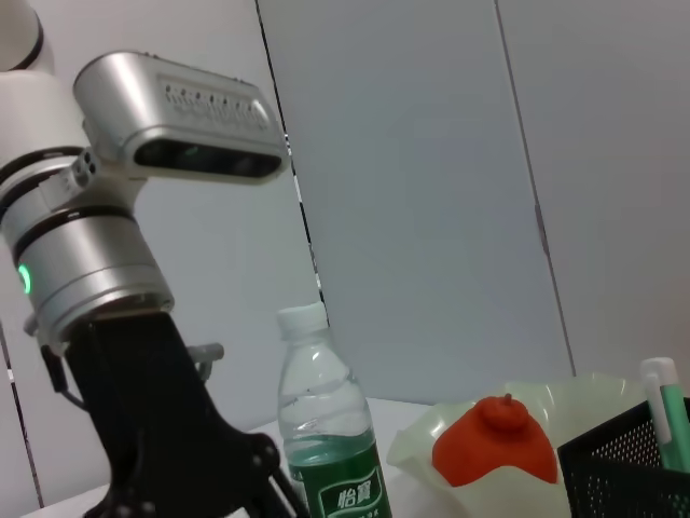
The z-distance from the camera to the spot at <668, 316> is 0.543 m.
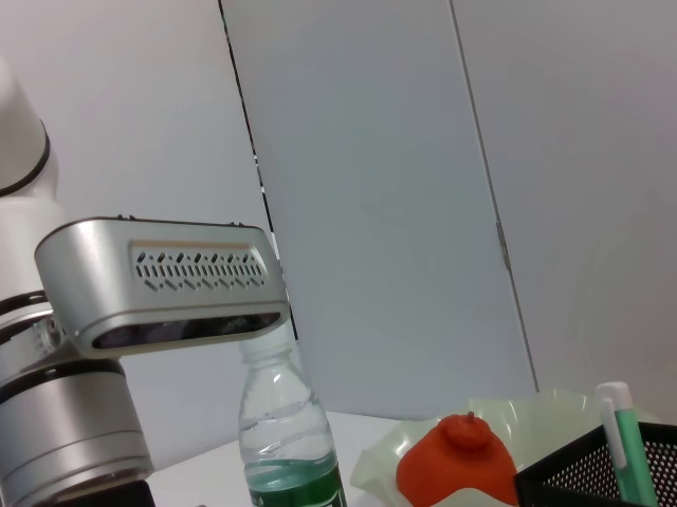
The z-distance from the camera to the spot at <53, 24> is 0.809 m.
